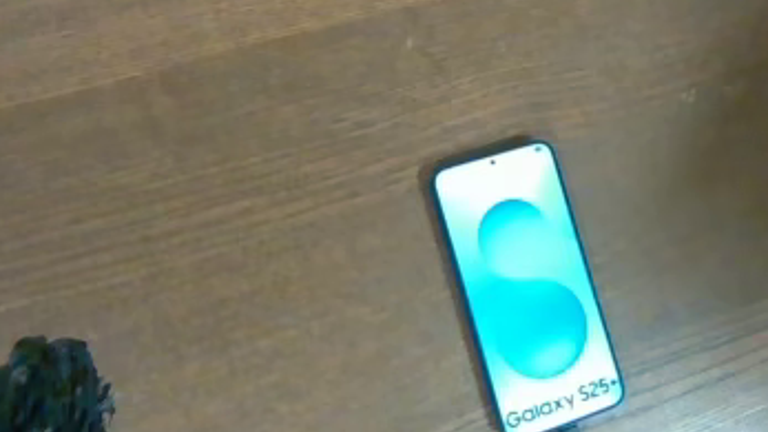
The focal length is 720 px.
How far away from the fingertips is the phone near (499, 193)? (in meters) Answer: 0.322 meters
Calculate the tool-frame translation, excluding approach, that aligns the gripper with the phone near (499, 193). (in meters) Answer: right: 0.027 meters, down: 0.142 meters
